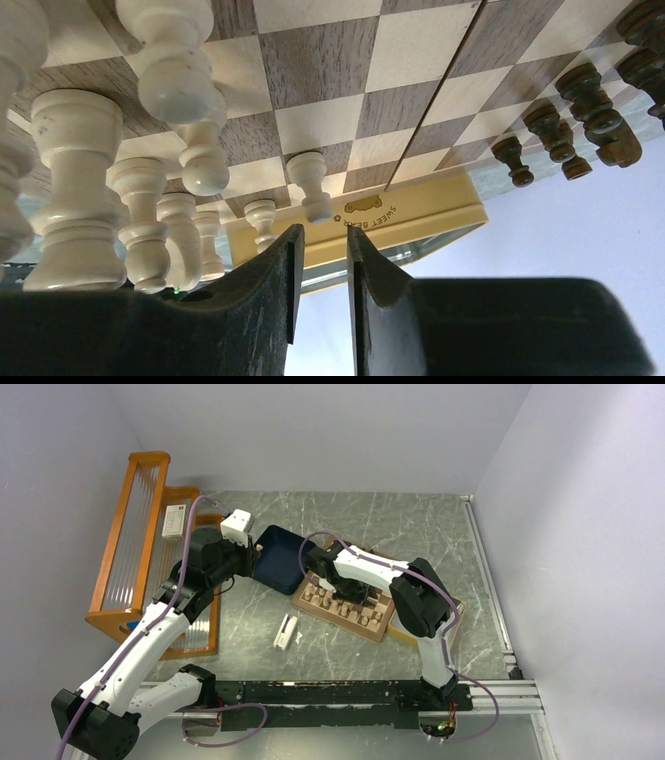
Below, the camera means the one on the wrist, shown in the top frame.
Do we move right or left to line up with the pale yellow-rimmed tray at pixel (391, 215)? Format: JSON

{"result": "right"}

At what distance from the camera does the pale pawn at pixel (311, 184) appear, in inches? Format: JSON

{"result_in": 5.5}

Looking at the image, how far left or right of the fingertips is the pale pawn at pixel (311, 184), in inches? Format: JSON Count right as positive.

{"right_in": -0.2}

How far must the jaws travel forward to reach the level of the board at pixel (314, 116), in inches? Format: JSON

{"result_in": 0.4}

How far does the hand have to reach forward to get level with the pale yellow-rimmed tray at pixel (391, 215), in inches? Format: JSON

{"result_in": 1.9}

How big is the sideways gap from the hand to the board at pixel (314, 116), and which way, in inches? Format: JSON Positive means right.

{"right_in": -0.1}

